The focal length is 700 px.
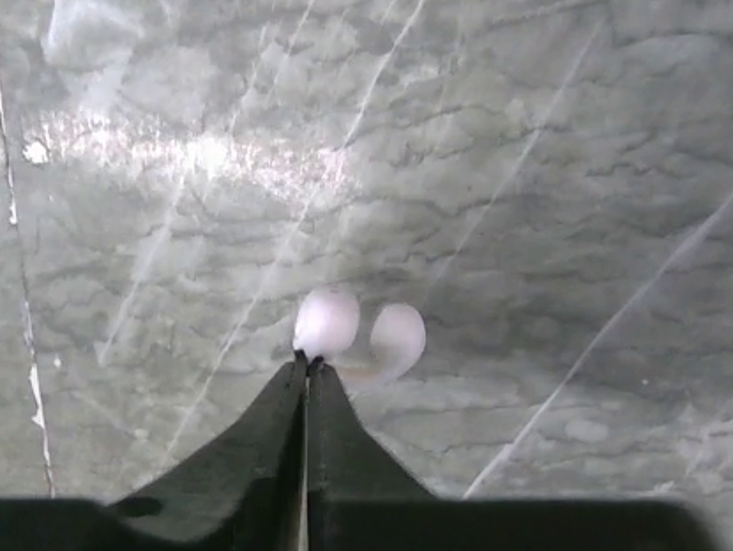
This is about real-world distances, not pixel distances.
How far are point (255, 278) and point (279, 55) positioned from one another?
5.4 centimetres

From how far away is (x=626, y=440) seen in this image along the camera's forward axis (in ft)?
0.57

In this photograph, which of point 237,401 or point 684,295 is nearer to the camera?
point 684,295

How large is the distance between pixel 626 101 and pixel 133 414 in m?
0.15

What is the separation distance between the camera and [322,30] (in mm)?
144

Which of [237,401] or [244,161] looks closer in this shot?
[244,161]

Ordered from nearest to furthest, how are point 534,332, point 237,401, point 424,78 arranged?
1. point 424,78
2. point 534,332
3. point 237,401

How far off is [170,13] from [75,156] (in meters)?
0.04

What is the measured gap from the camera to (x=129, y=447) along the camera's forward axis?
0.666 feet

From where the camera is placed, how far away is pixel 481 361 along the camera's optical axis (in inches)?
6.71

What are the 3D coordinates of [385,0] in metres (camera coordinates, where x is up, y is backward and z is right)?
(0.055, -0.140, 0.004)

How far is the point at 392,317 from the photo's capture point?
16.6 cm

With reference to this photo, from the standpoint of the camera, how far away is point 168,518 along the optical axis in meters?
0.07

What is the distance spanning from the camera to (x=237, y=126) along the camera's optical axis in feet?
0.51

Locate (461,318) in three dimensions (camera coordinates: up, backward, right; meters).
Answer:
(-0.010, -0.167, 0.022)

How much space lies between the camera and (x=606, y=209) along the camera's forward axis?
0.492 feet

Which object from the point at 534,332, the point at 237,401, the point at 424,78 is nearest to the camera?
the point at 424,78

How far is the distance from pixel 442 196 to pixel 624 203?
0.125 ft

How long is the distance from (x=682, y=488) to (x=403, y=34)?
0.13 m

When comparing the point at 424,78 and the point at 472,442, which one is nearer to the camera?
the point at 424,78

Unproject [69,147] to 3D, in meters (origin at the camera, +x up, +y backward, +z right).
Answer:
(0.031, -0.165, -0.072)

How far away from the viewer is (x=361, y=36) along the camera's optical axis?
14.3 centimetres

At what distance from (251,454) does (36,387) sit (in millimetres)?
136
